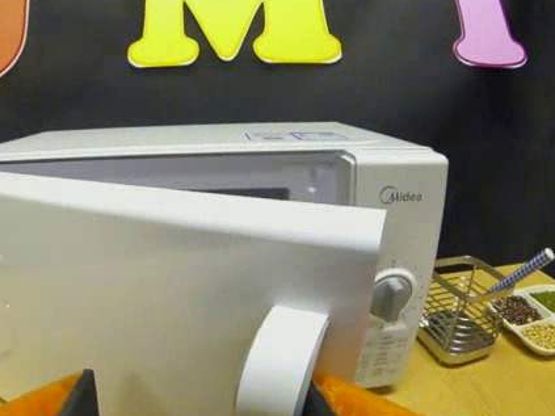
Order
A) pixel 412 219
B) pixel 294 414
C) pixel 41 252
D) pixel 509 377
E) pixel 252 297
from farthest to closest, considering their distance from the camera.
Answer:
pixel 509 377 > pixel 412 219 > pixel 41 252 > pixel 252 297 > pixel 294 414

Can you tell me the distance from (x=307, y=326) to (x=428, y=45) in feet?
2.172

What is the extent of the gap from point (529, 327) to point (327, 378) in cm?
41.3

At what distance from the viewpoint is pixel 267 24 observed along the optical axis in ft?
1.964

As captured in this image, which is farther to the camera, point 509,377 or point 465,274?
point 465,274

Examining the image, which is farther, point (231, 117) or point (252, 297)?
point (231, 117)

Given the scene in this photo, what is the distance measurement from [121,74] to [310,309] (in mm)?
564

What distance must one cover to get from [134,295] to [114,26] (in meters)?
0.562

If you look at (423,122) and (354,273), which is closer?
(354,273)

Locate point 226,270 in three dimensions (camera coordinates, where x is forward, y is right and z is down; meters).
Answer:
(0.140, -0.017, 0.024)

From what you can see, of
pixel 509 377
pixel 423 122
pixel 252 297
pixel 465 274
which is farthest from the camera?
pixel 423 122

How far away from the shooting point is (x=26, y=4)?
49.9 cm

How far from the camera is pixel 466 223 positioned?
2.328ft

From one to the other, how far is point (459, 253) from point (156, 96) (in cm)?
60.7

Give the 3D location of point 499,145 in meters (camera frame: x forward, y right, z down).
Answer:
(0.685, 0.410, -0.124)

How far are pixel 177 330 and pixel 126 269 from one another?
3.4cm

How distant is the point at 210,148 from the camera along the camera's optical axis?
10.65 inches

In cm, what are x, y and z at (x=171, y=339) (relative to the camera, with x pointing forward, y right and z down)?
(15.6, -4.1, 6.0)

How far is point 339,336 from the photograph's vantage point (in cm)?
13.8

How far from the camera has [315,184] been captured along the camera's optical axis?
0.952 ft

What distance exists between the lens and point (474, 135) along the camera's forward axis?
0.671 meters

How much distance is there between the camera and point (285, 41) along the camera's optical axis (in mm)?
609

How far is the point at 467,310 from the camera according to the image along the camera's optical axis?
1.254 ft
